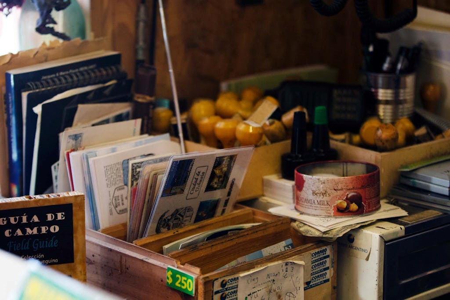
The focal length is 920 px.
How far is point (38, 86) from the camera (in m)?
1.207
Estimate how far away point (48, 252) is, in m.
1.059
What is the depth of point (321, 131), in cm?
123.8
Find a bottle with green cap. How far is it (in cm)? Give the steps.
Location: (321, 136)
Opposite edges: (318, 106), (324, 160)
Size in pixels = sqrt((324 - 318)^2 + (160 - 106)^2) = 54 px
True size: about 7.3 cm
Depth = focal length * true size / size in pixels = 920 * 7.3 / 54 = 124.4 cm
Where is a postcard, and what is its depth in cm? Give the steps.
Location: (198, 187)
Opposite edges: (143, 235), (253, 147)
Size in pixels = sqrt((253 - 143)^2 + (235 - 147)^2) = 141 px
True size: about 17.6 cm
Depth = focal length * true size / size in pixels = 920 * 17.6 / 141 = 114.8 cm
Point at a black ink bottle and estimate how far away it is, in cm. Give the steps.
Location: (296, 148)
Opposite edges: (290, 179), (303, 112)
Size in pixels = sqrt((303 - 290)^2 + (179 - 112)^2) = 68 px
True size: about 9.3 cm
Depth = focal length * true size / size in pixels = 920 * 9.3 / 68 = 125.8 cm
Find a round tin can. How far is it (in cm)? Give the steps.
Location: (337, 188)
Opposite edges: (295, 189), (379, 187)
Size in pixels = sqrt((379 - 295)^2 + (189 - 187)^2) = 84 px
True size: about 10.4 cm
Depth = focal length * true size / size in pixels = 920 * 10.4 / 84 = 113.9 cm
